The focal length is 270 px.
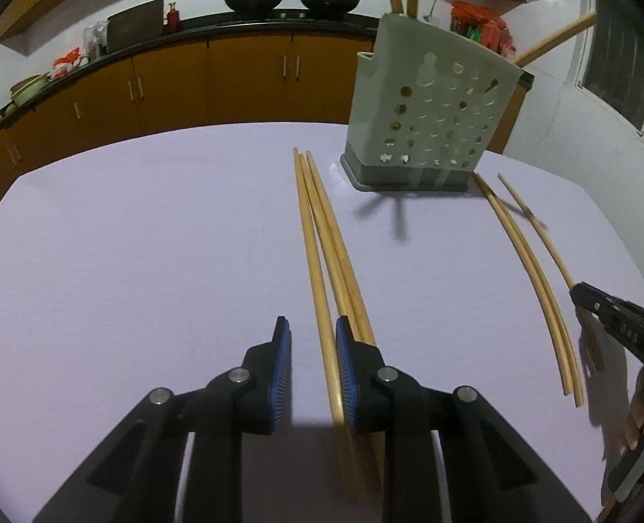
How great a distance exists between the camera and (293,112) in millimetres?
1201

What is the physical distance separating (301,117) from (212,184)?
1.230m

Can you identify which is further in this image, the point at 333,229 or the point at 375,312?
the point at 333,229

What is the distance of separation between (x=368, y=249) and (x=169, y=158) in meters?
0.224

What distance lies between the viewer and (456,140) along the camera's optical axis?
0.631 ft

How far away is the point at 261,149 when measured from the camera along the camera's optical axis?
0.249m

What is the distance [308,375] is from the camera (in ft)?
0.401

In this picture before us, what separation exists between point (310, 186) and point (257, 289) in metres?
0.104

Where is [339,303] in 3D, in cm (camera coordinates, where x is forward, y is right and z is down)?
(14.6, 1.0, 2.3)

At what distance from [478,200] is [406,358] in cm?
20.1

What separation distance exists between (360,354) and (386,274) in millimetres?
83

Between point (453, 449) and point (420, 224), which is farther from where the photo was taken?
point (420, 224)

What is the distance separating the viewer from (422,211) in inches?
8.39

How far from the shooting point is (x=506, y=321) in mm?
151

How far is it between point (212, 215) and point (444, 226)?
7.33 inches

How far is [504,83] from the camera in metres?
0.143

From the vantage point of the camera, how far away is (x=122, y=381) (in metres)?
0.102

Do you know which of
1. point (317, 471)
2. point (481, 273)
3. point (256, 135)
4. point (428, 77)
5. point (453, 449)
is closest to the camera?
point (453, 449)

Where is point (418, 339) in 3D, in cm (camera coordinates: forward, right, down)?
(14.0, 5.5, 4.5)

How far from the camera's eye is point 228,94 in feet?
3.420

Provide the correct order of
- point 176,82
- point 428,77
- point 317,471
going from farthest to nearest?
point 176,82 > point 428,77 > point 317,471

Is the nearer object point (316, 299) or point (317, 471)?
point (317, 471)

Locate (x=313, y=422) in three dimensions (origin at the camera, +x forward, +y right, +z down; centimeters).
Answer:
(10.7, -0.3, 7.5)
